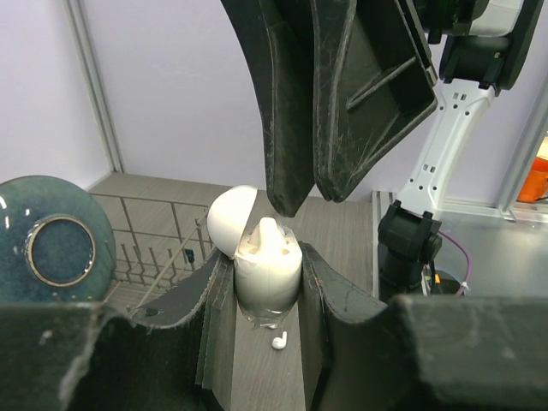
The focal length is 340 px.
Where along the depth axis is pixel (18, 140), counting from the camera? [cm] About 68.8 cm.
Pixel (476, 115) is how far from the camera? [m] The camera is 0.445 m from pixel (476, 115).
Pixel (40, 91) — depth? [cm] Estimated at 71.9 cm.
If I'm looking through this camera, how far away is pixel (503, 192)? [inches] It's roughly 29.5 in from the lens.
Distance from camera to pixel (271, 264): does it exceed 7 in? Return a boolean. False
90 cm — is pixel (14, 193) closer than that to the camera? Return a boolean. True
